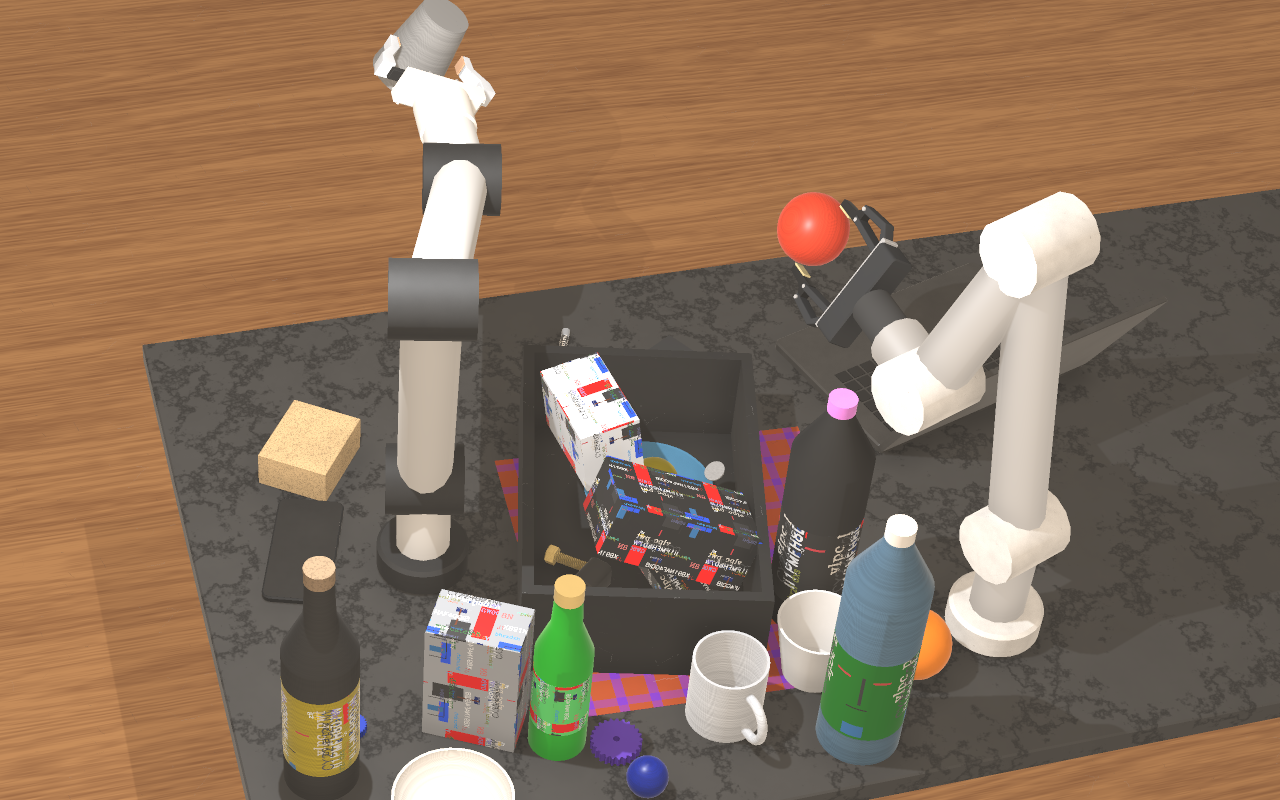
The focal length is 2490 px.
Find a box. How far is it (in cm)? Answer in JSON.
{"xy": [671, 524], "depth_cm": 258.5}
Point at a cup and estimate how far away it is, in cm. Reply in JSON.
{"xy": [807, 637], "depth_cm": 266.6}
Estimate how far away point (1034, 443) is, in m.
2.522
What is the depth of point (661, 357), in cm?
282.0
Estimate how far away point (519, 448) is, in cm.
282.4
